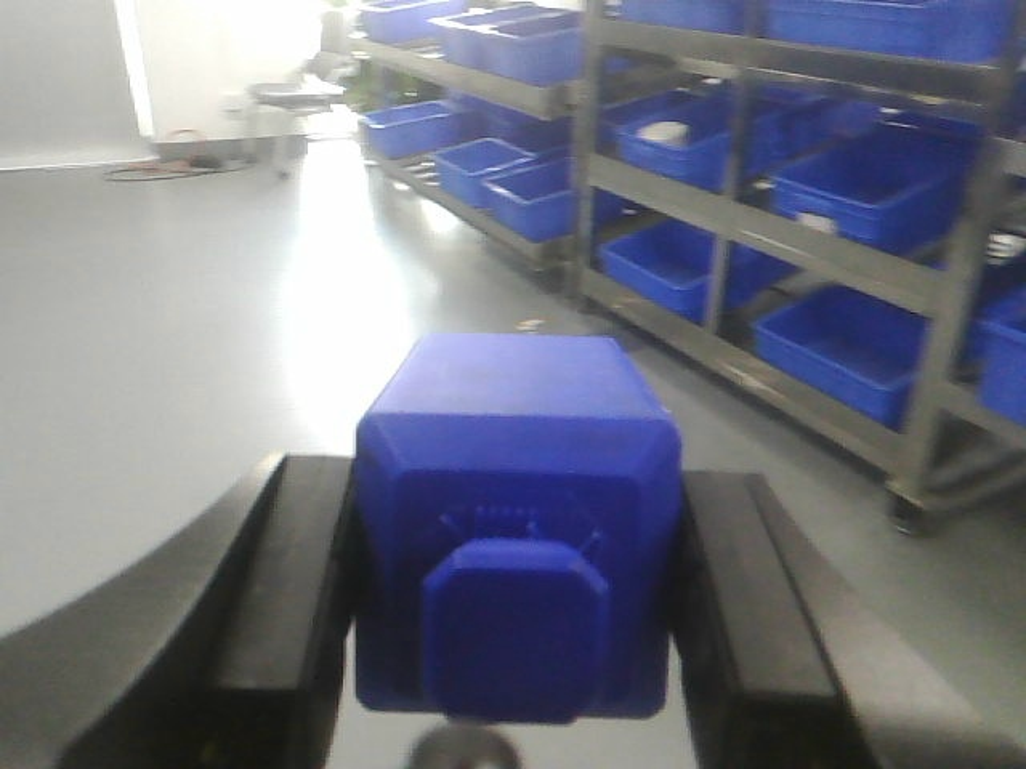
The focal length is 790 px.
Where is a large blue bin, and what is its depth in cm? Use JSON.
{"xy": [518, 471], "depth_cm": 8.9}
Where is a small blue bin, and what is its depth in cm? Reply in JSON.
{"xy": [492, 152], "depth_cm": 333.4}
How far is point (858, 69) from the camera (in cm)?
163.0
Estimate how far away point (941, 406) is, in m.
1.604
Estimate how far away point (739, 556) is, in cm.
8.8
